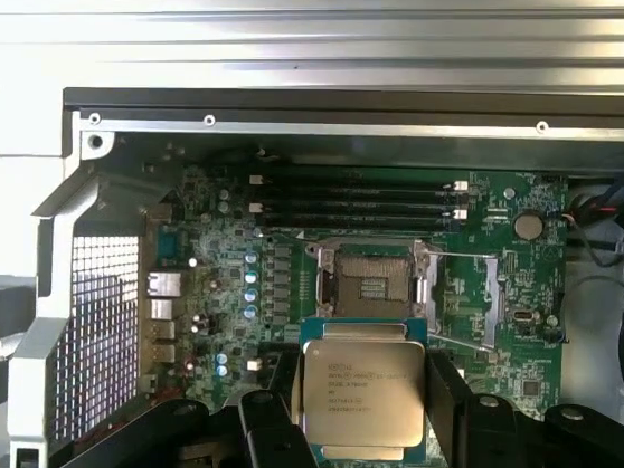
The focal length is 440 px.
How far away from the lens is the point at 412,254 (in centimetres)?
32.9

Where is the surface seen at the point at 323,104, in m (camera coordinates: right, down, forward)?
(0.005, -0.054, 0.185)

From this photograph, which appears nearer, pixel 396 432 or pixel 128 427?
pixel 128 427

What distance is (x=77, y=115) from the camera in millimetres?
194

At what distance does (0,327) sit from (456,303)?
13.87 inches

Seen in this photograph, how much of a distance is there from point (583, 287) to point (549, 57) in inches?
7.12

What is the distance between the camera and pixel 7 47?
1.240 feet

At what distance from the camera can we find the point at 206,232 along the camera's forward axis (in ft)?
1.125

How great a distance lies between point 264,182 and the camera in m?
0.328

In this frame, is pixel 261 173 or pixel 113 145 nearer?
pixel 113 145

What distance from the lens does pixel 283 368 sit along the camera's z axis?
0.128 m

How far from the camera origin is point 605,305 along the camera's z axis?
1.076ft

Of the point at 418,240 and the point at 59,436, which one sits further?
the point at 418,240

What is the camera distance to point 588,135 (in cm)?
17.9

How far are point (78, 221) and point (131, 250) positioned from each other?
0.272 feet

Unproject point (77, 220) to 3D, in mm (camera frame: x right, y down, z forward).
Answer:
(-111, -6, 211)

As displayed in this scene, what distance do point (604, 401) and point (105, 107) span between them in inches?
15.29

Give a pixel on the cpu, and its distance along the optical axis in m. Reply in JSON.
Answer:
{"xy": [364, 402], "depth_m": 0.134}
